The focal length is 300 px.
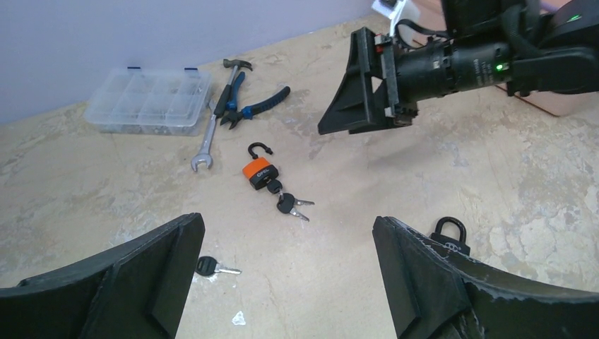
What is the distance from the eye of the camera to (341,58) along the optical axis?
0.664 m

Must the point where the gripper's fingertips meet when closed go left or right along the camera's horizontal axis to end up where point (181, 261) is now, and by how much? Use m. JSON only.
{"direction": "left", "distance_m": 0.042}

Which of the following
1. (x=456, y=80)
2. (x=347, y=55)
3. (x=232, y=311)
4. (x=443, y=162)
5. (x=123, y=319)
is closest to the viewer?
(x=123, y=319)

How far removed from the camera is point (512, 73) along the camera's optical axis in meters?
0.260

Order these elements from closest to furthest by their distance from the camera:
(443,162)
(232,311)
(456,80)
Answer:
(456,80), (232,311), (443,162)

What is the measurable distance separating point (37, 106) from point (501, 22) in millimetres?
764

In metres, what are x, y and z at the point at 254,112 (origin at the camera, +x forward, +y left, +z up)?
(0.568, 0.093, 0.111)

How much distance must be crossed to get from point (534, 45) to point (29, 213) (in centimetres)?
68.5

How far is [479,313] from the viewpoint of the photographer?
0.063 meters

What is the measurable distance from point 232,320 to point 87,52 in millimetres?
542

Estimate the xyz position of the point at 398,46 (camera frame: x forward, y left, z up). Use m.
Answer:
(0.331, -0.104, 0.138)

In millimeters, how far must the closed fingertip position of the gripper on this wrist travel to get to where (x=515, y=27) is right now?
250

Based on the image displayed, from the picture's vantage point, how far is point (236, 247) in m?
0.435

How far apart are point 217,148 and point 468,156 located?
0.434m

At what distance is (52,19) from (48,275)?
619mm

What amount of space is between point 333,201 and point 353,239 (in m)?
0.067

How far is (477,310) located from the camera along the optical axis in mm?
64

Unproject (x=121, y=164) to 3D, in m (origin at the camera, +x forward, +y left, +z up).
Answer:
(0.519, 0.316, 0.012)

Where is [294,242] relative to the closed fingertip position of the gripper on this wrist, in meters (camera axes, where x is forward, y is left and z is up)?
(0.288, 0.006, -0.077)

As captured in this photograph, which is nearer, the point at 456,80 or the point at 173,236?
the point at 173,236

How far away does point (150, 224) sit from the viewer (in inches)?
17.97

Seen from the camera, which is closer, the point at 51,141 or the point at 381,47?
the point at 381,47

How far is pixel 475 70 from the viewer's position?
28.7 centimetres

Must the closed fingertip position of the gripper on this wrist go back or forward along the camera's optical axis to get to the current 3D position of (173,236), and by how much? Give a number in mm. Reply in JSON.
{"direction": "back", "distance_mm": 34}

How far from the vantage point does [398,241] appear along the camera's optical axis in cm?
11.4

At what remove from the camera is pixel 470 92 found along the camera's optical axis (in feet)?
1.964

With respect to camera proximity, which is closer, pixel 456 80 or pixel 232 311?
pixel 456 80
